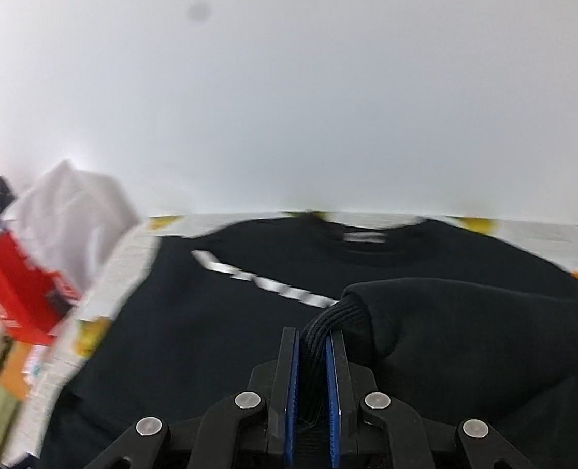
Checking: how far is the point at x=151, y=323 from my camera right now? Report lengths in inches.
Approx. 12.4in
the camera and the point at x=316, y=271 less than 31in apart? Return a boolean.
True
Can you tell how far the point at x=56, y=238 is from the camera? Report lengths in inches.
Approx. 19.1in
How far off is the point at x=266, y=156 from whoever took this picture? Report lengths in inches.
Approx. 17.6in
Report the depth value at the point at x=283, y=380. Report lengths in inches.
Approx. 3.3in
